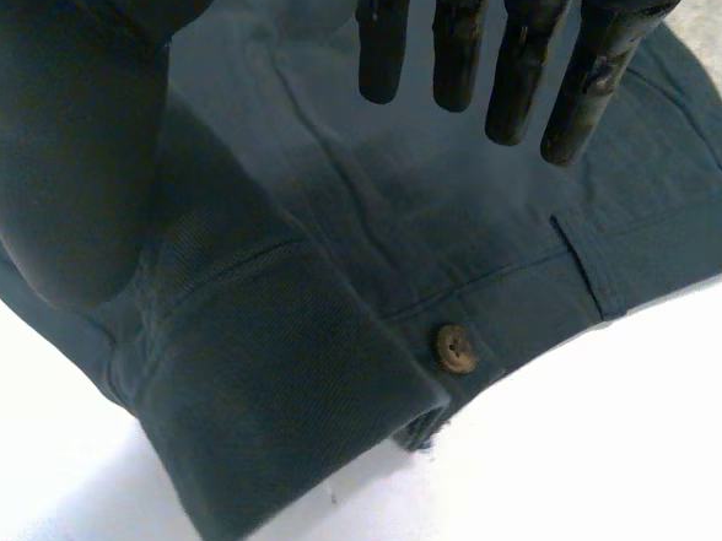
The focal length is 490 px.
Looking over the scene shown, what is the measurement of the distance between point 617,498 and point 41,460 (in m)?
0.187

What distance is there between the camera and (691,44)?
55.1cm

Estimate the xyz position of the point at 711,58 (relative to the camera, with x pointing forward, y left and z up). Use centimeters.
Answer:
(54.2, -40.4, 24.5)

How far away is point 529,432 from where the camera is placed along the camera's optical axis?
0.181m

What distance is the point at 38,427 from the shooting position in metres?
0.130

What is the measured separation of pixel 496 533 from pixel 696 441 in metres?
0.116

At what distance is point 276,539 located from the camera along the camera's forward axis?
0.133 m

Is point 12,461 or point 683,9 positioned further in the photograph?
point 683,9

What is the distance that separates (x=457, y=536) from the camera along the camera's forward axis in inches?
5.85

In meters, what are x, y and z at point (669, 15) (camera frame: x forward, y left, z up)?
(0.552, -0.364, 0.301)

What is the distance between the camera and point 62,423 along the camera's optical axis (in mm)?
133

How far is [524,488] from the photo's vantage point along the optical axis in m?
0.166

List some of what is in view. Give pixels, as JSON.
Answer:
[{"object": "waistband", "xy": [285, 373]}]

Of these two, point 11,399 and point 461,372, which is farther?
point 461,372

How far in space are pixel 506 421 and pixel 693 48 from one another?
59.3 cm

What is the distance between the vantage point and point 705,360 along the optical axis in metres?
0.242

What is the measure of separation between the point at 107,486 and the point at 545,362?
16.5cm

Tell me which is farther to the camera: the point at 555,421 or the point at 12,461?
the point at 555,421
